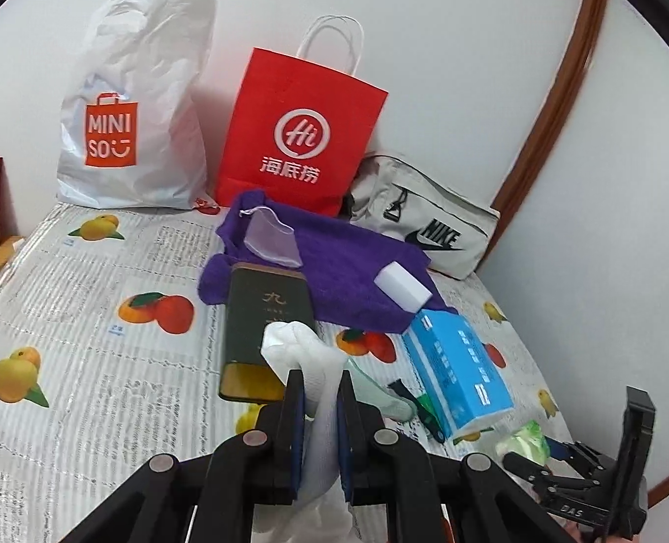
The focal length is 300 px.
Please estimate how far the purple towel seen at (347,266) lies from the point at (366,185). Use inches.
Roughly 7.1 in
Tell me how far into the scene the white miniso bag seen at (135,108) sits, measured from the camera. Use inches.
Roughly 10.6 in
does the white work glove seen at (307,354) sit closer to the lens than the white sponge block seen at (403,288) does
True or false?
True
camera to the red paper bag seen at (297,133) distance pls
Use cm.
Roughly 44.0 cm
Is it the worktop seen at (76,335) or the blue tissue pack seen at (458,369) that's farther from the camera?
The blue tissue pack
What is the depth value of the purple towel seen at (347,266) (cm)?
Roughly 47.9 cm
